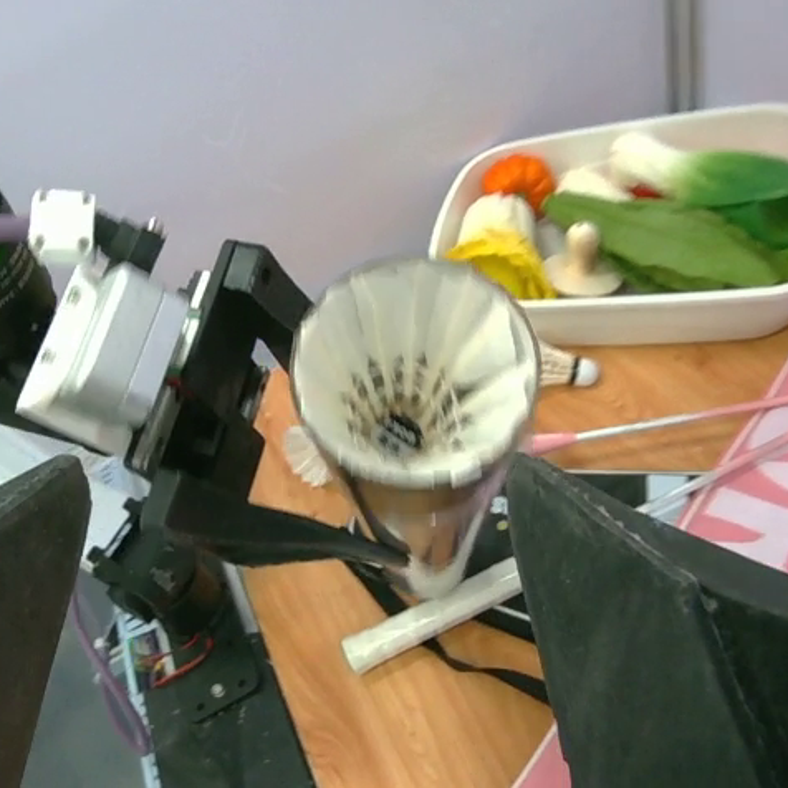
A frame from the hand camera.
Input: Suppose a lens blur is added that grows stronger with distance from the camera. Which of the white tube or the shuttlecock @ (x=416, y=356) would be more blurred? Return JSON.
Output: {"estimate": "the white tube"}
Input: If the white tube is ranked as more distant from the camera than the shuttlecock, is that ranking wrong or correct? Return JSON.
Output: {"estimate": "correct"}
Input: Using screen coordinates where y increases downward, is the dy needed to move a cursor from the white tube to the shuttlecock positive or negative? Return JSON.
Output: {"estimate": "negative"}
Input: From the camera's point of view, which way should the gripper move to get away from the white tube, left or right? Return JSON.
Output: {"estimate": "left"}
